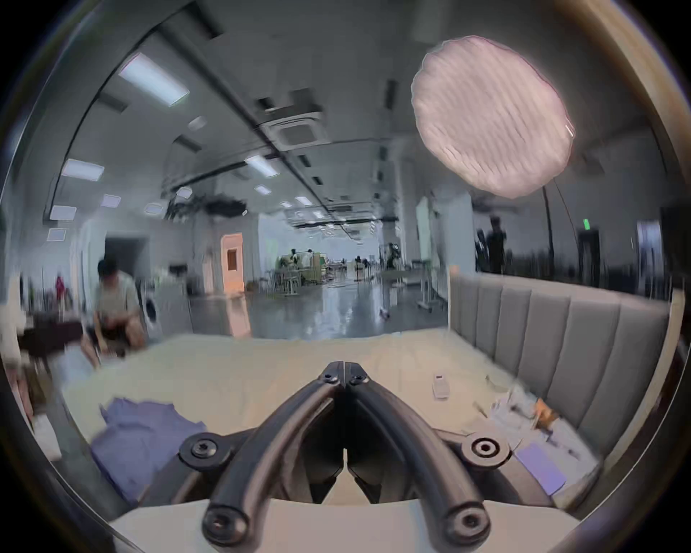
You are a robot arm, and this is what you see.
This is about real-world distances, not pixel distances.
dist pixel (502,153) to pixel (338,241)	593.6 centimeters
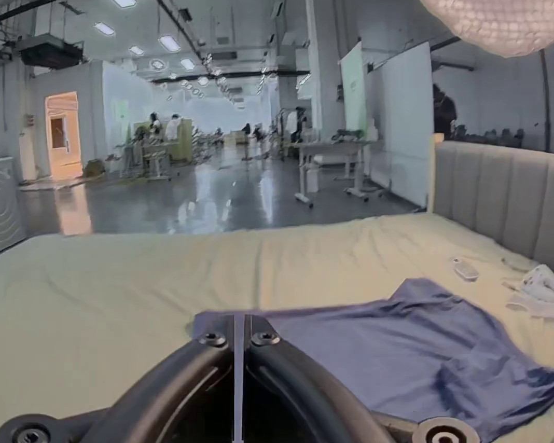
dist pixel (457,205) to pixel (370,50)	734.9 centimeters
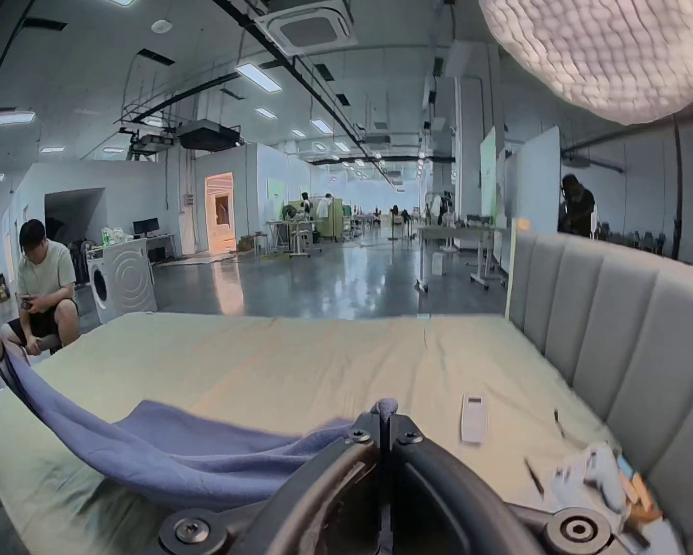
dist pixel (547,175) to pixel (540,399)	253.3 centimeters
